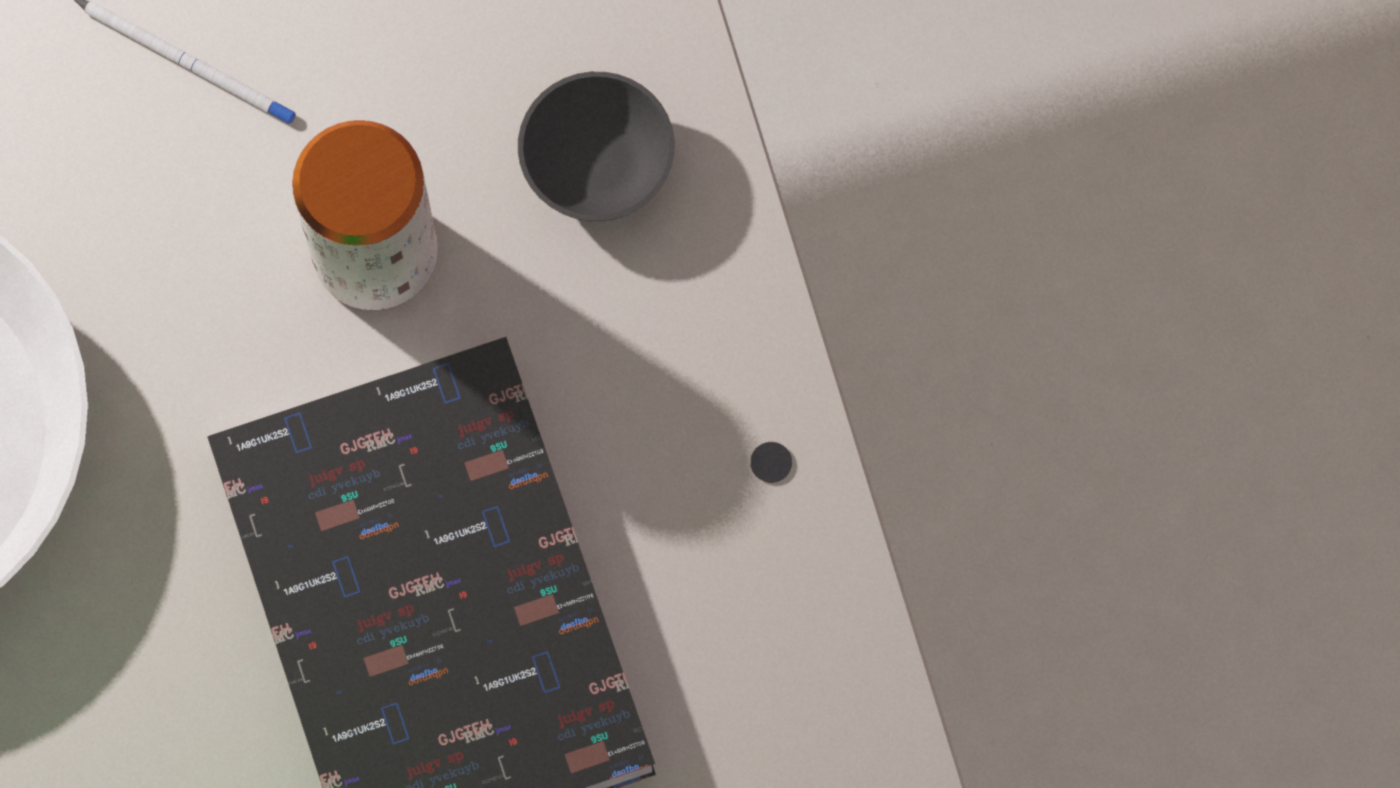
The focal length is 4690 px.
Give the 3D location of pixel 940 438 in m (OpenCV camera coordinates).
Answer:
(0.168, 0.031, 3.282)

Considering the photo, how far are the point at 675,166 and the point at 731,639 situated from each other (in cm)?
25.6

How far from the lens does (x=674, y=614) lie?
94.59 inches

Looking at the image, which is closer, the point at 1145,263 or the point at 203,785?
the point at 203,785

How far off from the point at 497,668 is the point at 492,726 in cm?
3.0

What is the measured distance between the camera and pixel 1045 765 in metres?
3.220

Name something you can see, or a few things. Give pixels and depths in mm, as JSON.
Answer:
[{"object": "pen", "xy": [187, 61], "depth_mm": 2477}, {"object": "book", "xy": [431, 586], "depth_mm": 2376}]

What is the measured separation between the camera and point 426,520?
2386 millimetres

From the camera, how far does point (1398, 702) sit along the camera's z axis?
323.0 centimetres

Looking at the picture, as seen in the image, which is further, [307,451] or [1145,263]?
[1145,263]

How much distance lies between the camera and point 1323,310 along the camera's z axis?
10.844 ft

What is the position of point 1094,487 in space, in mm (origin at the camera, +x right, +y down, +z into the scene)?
(275, 65, 3272)

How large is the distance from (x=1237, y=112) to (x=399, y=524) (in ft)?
3.713

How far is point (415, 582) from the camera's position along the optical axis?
2377mm

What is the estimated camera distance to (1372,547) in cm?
325.9

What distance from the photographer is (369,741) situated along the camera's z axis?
235.5 centimetres

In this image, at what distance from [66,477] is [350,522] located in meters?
0.146
